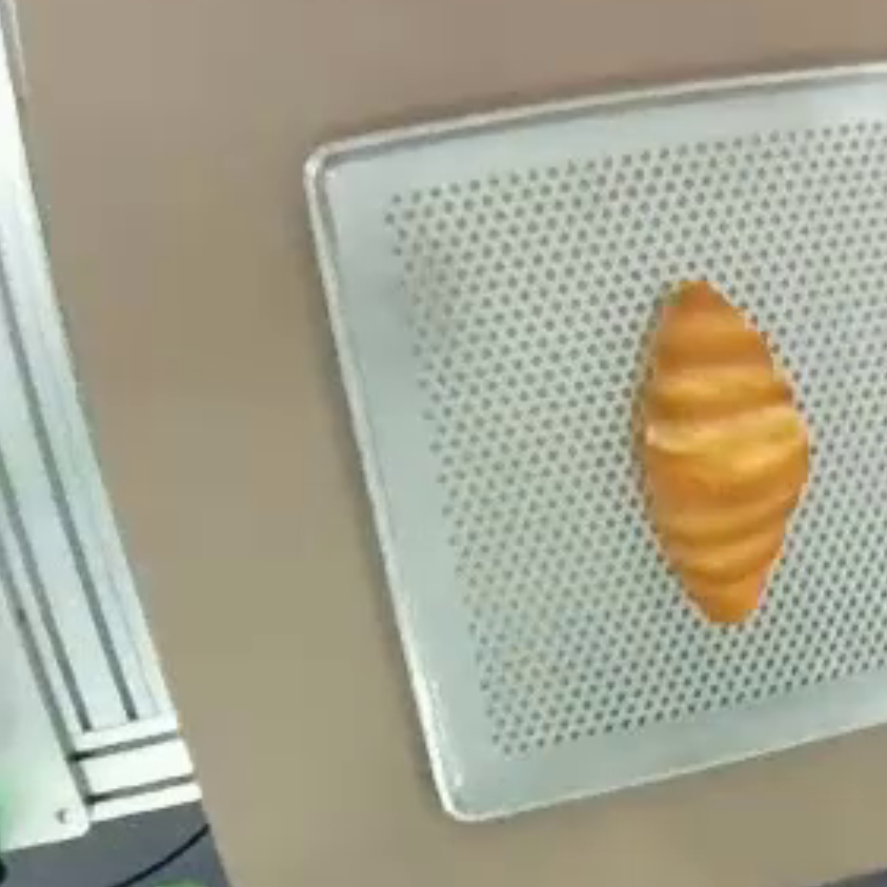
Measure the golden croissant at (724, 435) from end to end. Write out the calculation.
Actual size ≈ 14.1 cm
Edge pixels: (724, 298), (724, 623)
Size in pixels = 623 - 298 = 325 px
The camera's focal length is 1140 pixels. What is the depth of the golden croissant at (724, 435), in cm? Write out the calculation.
Depth = focal length · actual size / size in pixels = 1140 · 14.1 / 325 = 49.5 cm
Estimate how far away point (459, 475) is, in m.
0.49
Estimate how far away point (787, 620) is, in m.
0.53
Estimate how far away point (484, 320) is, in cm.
46.7
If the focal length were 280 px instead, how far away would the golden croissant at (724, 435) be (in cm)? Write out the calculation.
Depth = focal length · actual size / size in pixels = 280 · 14.1 / 325 = 12.1 cm
